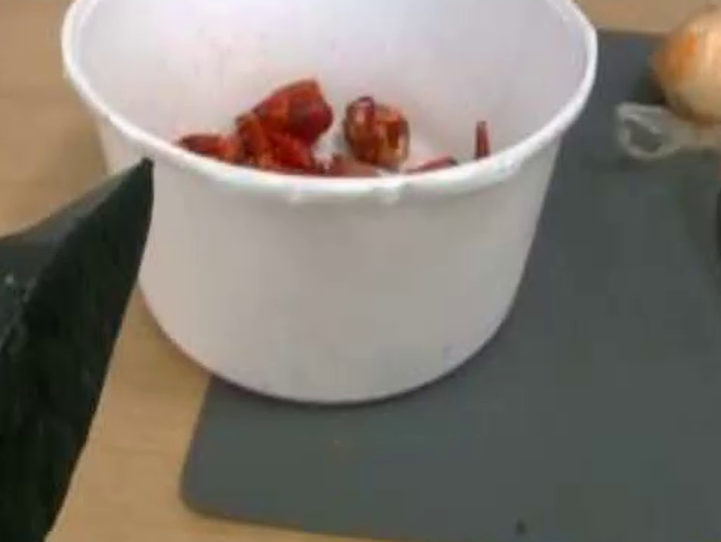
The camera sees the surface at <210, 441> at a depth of 0.291 m.
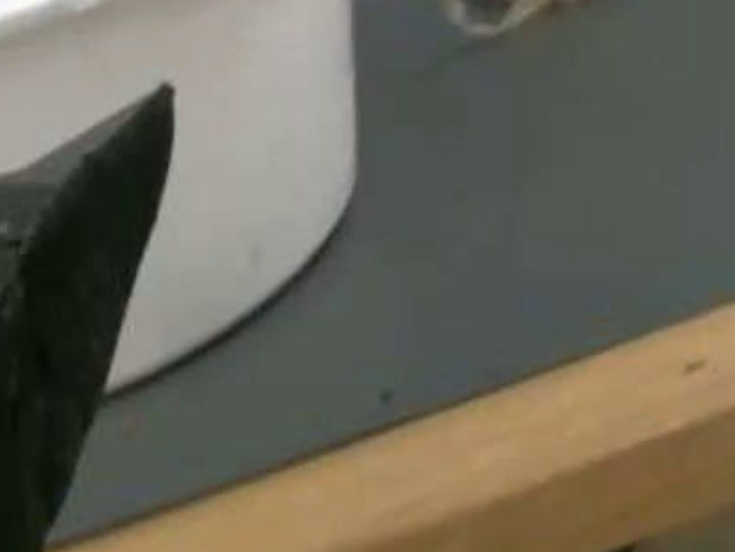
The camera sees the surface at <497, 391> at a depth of 0.229 m.
